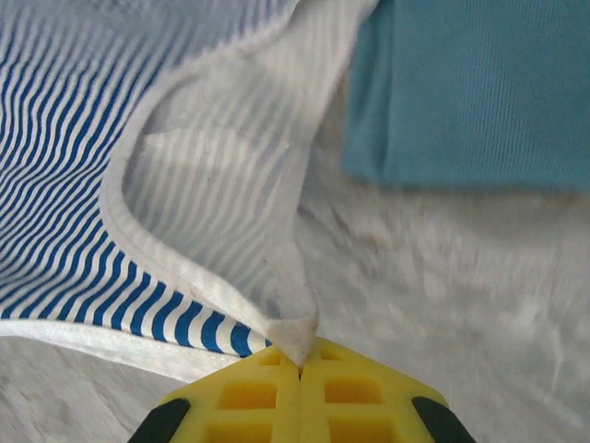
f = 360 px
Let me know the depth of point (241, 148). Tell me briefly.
Along the camera's viewing axis, point (241, 148) is 226 mm out.
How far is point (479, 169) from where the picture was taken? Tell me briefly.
Point (479, 169) appears at a camera distance of 173 mm.
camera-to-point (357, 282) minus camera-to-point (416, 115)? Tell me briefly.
Relative to the camera, point (357, 282) is deeper than point (416, 115) by 38 mm.
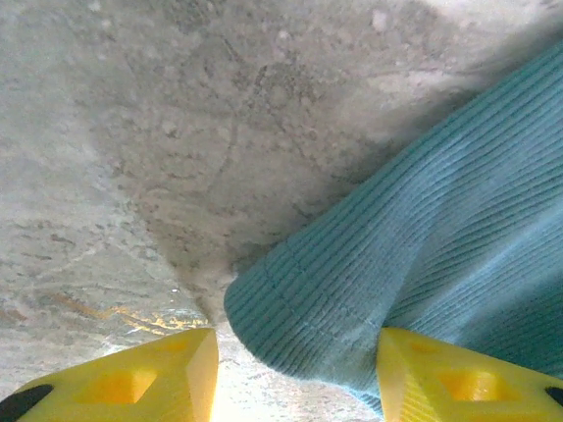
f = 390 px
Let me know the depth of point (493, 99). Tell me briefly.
Along the camera's viewing axis, point (493, 99) is 66 mm out.
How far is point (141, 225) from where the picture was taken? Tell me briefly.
Point (141, 225) appears at a camera distance of 75 mm.
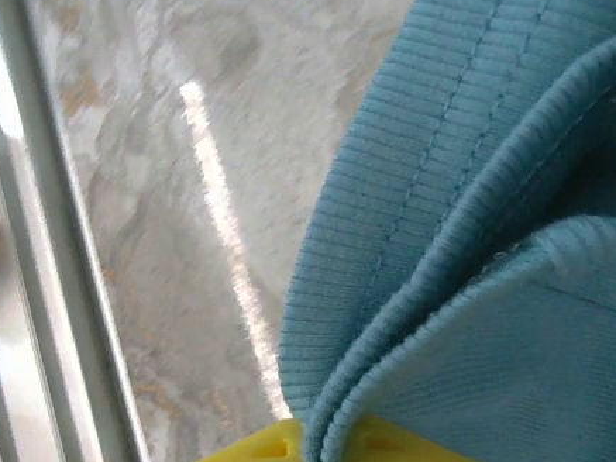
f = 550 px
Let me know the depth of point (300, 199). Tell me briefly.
Along the camera's viewing axis, point (300, 199) is 194 mm out.
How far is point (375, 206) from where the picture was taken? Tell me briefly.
Point (375, 206) appears at a camera distance of 83 mm.
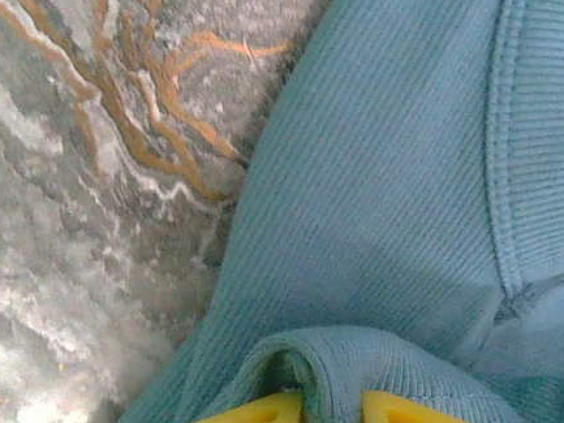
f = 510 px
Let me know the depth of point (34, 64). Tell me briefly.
Along the camera's viewing axis, point (34, 64) is 94 mm out.
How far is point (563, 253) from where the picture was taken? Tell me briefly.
Point (563, 253) appears at a camera distance of 137 mm.
